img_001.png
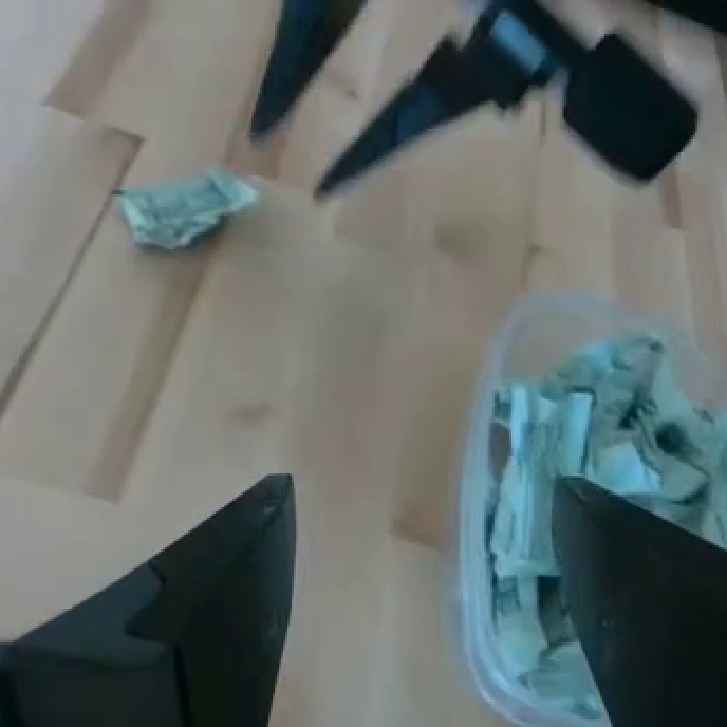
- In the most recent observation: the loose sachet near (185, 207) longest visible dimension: 5.2 centimeters.
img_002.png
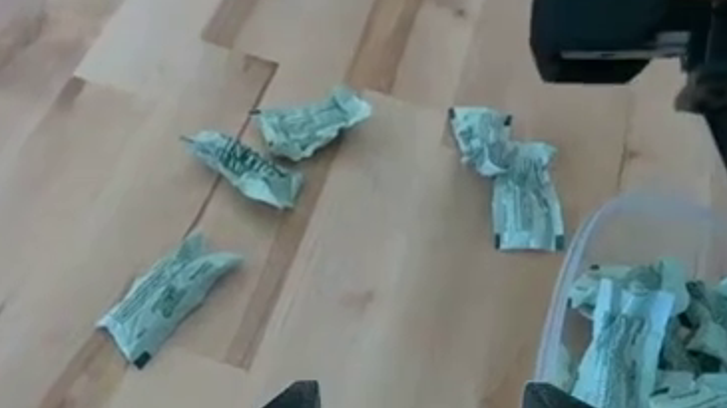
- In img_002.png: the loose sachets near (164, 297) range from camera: 24.5 centimeters.
